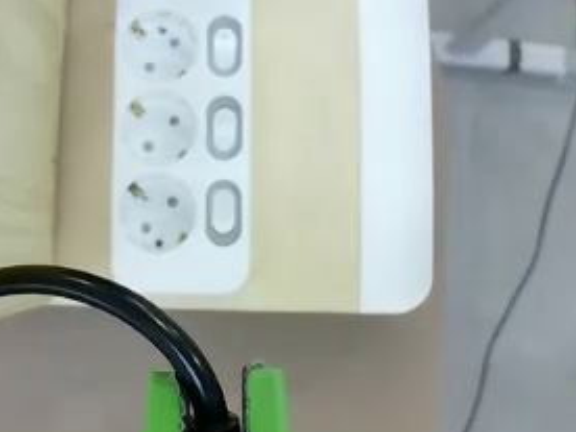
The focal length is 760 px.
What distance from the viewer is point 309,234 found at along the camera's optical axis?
40.6 centimetres

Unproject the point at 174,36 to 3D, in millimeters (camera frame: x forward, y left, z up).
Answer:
(372, 56, 91)

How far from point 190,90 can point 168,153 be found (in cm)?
3.3

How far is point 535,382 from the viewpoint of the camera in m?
1.389

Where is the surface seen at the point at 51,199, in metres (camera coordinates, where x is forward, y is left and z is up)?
(0.388, 0.125, 0.009)

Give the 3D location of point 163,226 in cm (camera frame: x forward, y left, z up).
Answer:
(36.3, 6.0, -0.5)

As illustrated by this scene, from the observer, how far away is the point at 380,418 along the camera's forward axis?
458 mm

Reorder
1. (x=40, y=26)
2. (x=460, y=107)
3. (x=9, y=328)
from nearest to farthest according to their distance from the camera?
(x=40, y=26)
(x=9, y=328)
(x=460, y=107)

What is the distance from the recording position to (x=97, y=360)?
1.456ft

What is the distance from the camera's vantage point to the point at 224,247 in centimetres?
36.5

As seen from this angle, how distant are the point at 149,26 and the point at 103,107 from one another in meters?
0.056

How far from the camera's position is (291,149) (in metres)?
0.409

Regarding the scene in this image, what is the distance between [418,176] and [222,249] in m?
0.120

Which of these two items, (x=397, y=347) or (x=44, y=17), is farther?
(x=397, y=347)

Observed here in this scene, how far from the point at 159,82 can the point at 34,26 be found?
69 mm

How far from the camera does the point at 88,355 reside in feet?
1.455

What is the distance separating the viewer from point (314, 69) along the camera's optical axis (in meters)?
0.413

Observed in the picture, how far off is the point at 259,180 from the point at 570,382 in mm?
1192

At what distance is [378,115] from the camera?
0.413m

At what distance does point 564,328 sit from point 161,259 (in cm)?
121.6

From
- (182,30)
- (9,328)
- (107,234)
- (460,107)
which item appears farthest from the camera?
(460,107)

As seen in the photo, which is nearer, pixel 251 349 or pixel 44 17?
pixel 44 17

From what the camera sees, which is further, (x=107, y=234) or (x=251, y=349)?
(x=251, y=349)
